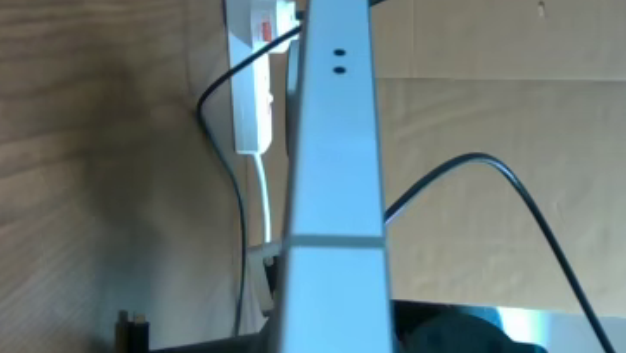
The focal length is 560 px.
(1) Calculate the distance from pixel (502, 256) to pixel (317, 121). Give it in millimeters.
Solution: 964 mm
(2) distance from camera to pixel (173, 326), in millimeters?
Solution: 420 mm
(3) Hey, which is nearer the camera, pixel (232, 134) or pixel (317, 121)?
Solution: pixel (317, 121)
